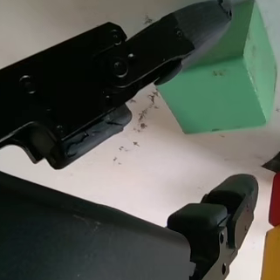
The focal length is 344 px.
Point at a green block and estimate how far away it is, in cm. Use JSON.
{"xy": [224, 74], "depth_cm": 15.3}
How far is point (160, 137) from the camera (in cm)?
29.0
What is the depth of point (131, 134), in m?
0.298
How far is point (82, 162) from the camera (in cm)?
35.6
